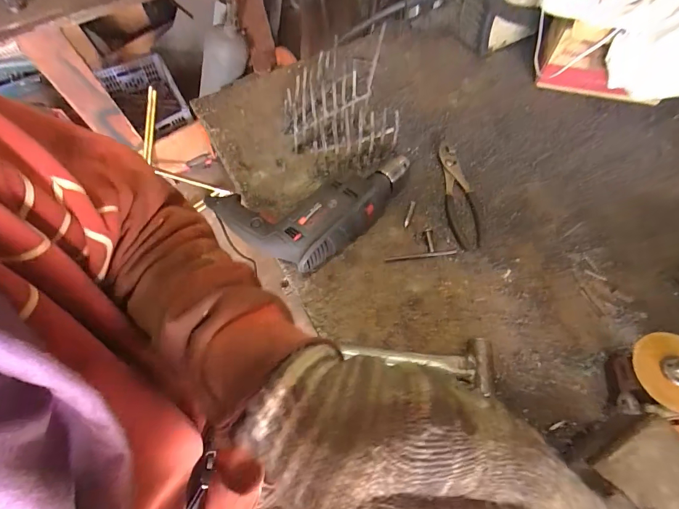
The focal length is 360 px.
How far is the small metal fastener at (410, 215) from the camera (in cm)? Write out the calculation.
Opposite edges: (414, 201), (405, 228)
Real size across the view ≈ 4.6 cm
Apparent size = √((414 − 405)² + (228 − 201)²) = 28 px
Depth = focal length × real size ÷ apparent size = 360 × 4.6 ÷ 28 = 59.1 cm
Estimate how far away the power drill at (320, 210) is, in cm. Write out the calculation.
Opposite edges: (205, 205), (409, 162)
Real size across the view ≈ 32.2 cm
Apparent size = √((409 − 205)² + (205 − 162)²) = 208 px
Depth = focal length × real size ÷ apparent size = 360 × 32.2 ÷ 208 = 55.7 cm
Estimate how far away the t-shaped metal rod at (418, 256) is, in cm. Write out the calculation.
Opposite edges: (384, 259), (458, 250)
Real size across the view ≈ 11.3 cm
Apparent size = √((458 − 384)² + (259 − 250)²) = 75 px
Depth = focal length × real size ÷ apparent size = 360 × 11.3 ÷ 75 = 54.2 cm
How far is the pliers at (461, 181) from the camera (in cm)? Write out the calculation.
Opposite edges: (443, 142), (470, 249)
Real size across the view ≈ 18.2 cm
Apparent size = √((470 − 443)² + (249 − 142)²) = 110 px
Depth = focal length × real size ÷ apparent size = 360 × 18.2 ÷ 110 = 59.6 cm
